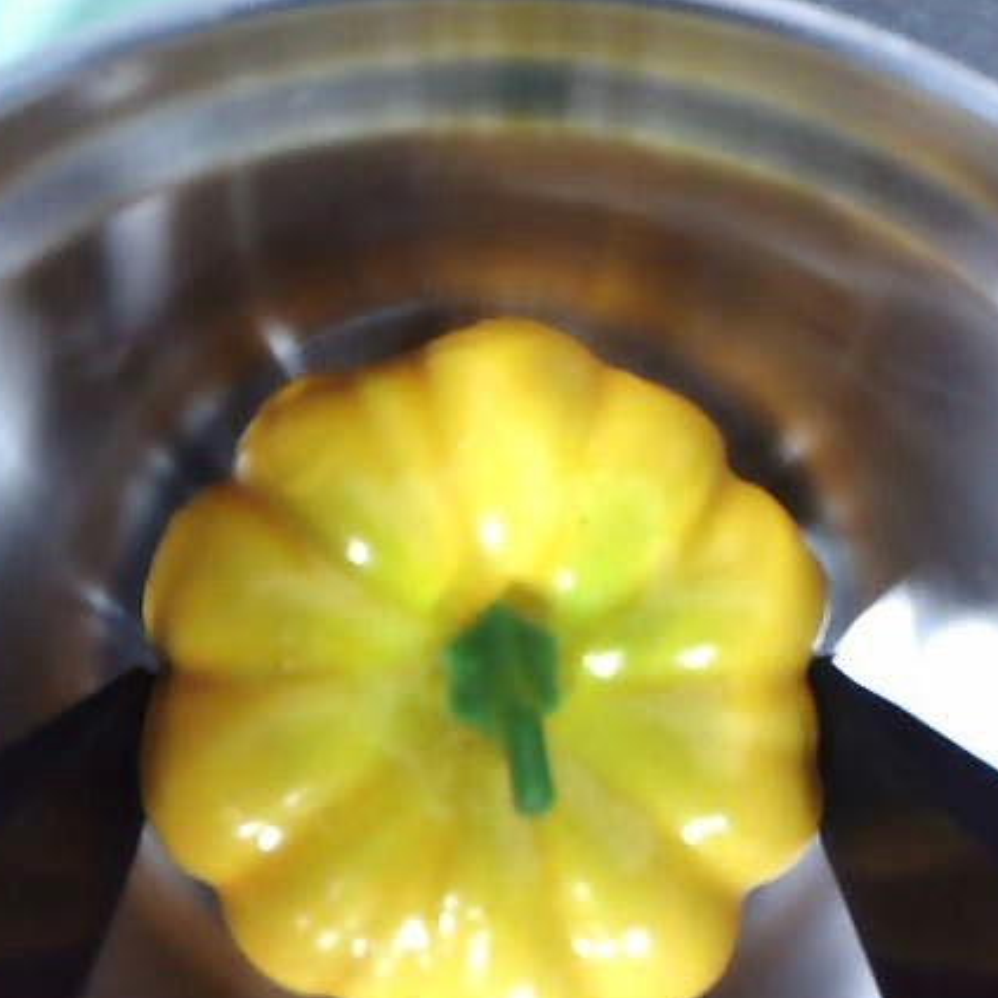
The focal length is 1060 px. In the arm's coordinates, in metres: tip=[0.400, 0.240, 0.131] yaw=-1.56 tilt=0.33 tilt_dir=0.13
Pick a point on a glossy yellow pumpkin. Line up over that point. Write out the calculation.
Glossy yellow pumpkin: pixel (487, 657)
Spot straight below the gripper: (485, 700)
Error right in the image: about 0.001 m
Error up in the image: about 0.012 m
Image right, in the arm's axes = (cos(yaw), sin(yaw)) = (cos(-1.56), sin(-1.56)) = (0.011, -1.000)
Image up, in the arm's axes = (-sin(yaw), cos(yaw)) = (1.000, 0.011)
Move = error right * image right + error up * image up = 0.001 * (0.011, -1.000) + 0.012 * (1.000, 0.011) = (0.012, -0.001) m
New position = tip + move = (0.400, 0.240) + (0.012, -0.001) = (0.412, 0.239) m
Length of the move = sqrt(0.012^2 + (-0.001)^2) = 0.012 m
Lined up before moving (within 0.02 m)? 0.012 < 0.02, so yes
